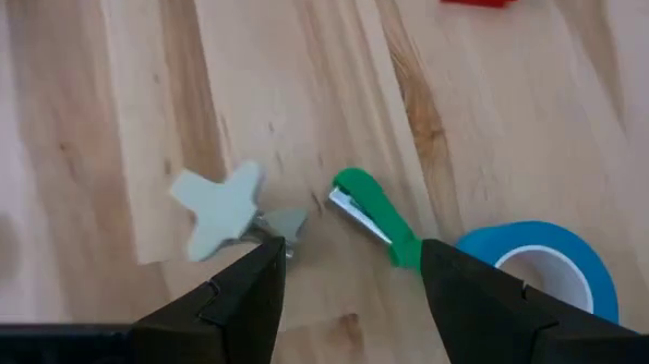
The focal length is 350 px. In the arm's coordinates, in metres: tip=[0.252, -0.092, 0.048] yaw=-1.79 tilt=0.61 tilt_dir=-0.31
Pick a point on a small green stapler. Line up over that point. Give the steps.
Small green stapler: pixel (373, 215)
Going straight down, the gripper lands at: (340, 271)
Offset right in the image ≈ 0.013 m
Offset up in the image ≈ 0.022 m
Image right, in the arm's axes = (cos(yaw), sin(yaw)) = (cos(-1.79), sin(-1.79)) = (-0.217, -0.976)
Image up, in the arm's axes = (-sin(yaw), cos(yaw)) = (0.976, -0.217)
Move = offset right × image right + offset up × image up = 0.013 × (-0.217, -0.976) + 0.022 × (0.976, -0.217) = (0.019, -0.017) m
Target = tip + move = (0.252, -0.092) + (0.019, -0.017) = (0.271, -0.109) m
Length of the move = √(0.019² + (-0.017)²) = 0.025 m
Already lined up (within 0.02 m)? 0.025 ≥ 0.02, so no
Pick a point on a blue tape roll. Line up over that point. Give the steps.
Blue tape roll: pixel (539, 262)
Going straight down, the gripper lands at: (340, 271)
Offset right in the image ≈ 0.085 m
Offset up in the image ≈ 0.003 m
Image right, in the arm's axes = (cos(yaw), sin(yaw)) = (cos(-1.79), sin(-1.79)) = (-0.217, -0.976)
Image up, in the arm's axes = (-sin(yaw), cos(yaw)) = (0.976, -0.217)
Move = offset right × image right + offset up × image up = 0.085 × (-0.217, -0.976) + 0.003 × (0.976, -0.217) = (-0.016, -0.084) m
Target = tip + move = (0.252, -0.092) + (-0.016, -0.084) = (0.236, -0.176) m
Length of the move = √((-0.016)² + (-0.084)²) = 0.086 m
Already lined up (within 0.02 m)? 0.086 ≥ 0.02, so no
